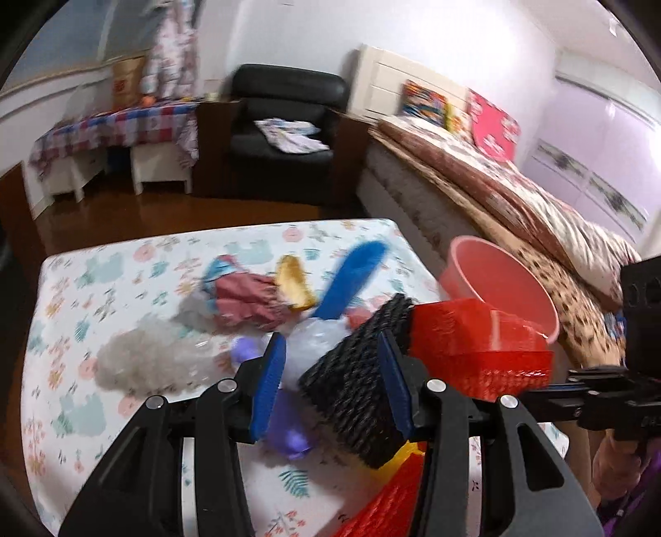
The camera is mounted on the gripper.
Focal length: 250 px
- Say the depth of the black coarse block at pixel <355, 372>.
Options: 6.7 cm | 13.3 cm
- 13.3 cm
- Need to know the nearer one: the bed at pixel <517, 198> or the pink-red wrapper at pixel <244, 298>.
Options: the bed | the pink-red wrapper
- the pink-red wrapper
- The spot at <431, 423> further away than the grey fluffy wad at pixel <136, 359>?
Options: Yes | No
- No
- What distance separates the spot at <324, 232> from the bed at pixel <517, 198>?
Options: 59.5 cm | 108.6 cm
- 59.5 cm
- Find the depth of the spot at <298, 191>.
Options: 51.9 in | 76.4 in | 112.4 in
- 51.9 in
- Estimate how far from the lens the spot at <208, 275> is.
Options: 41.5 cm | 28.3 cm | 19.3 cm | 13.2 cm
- 19.3 cm
